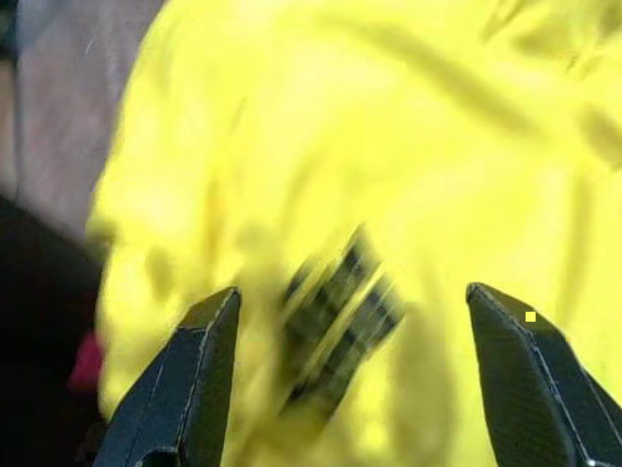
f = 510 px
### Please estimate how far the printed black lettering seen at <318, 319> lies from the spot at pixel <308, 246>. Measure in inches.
0.8 inches

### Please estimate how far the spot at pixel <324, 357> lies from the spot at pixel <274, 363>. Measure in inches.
0.5 inches

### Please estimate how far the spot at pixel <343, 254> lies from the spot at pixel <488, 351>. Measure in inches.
2.0 inches

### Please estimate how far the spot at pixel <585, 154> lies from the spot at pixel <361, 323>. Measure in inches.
3.7 inches

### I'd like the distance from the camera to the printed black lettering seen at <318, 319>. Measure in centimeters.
13.6 centimeters

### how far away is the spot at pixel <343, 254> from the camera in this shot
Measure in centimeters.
14.2 centimeters

